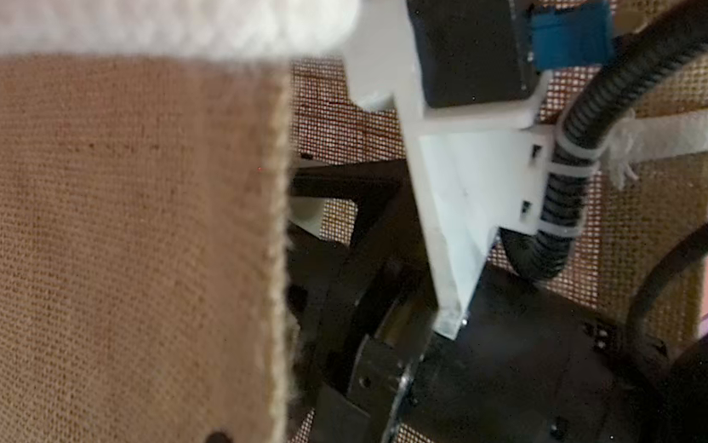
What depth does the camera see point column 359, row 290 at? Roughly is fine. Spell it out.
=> Eighteen centimetres.
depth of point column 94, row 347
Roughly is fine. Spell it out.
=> Thirteen centimetres.
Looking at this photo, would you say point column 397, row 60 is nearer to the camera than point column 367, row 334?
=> Yes.
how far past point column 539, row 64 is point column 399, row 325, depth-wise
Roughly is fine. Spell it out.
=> Three centimetres.
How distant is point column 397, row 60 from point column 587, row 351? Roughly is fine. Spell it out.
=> Nine centimetres.
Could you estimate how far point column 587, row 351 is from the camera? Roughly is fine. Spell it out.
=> Eighteen centimetres.
